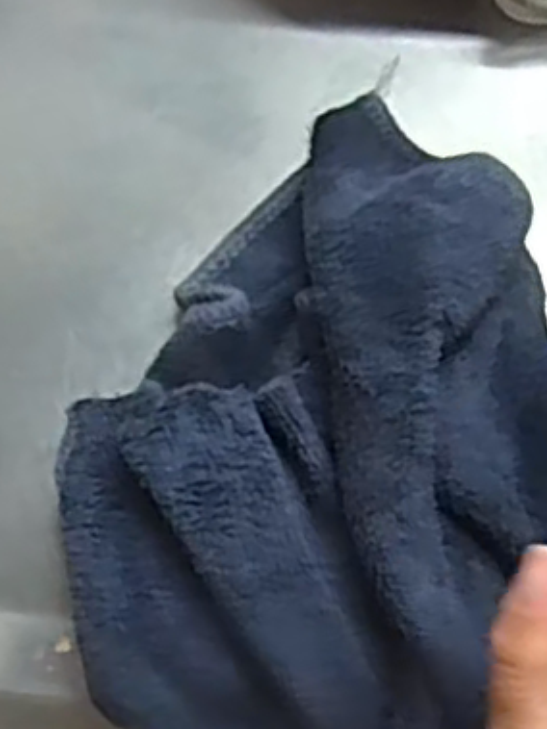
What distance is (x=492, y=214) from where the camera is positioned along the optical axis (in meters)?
0.298

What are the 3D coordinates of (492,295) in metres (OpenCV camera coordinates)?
(0.051, -0.016, 0.286)

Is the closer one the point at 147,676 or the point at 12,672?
the point at 147,676

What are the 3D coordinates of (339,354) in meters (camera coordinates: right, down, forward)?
(0.015, -0.002, 0.275)

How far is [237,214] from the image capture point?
1.119 ft

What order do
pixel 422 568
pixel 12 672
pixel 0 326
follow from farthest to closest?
pixel 0 326 > pixel 12 672 > pixel 422 568

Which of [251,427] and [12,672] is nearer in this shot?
[251,427]

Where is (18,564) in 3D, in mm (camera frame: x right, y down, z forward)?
(-65, 51, 311)

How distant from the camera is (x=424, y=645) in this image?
255 mm

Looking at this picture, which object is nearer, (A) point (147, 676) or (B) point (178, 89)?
(A) point (147, 676)

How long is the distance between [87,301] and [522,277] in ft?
0.389

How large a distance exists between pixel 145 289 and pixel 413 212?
8.3cm

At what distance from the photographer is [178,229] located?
0.343 meters

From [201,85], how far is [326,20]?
4.1cm

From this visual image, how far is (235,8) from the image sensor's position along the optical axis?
368 mm

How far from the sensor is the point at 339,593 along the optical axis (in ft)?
0.866

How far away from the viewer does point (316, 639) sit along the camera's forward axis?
0.260 meters

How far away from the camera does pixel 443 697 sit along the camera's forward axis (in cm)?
25.4

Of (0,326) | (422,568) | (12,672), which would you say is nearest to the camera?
(422,568)

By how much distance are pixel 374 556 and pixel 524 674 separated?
49 mm

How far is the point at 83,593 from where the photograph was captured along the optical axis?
27.0 cm

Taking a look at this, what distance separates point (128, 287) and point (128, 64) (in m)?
0.072

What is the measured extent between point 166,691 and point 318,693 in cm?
3.4
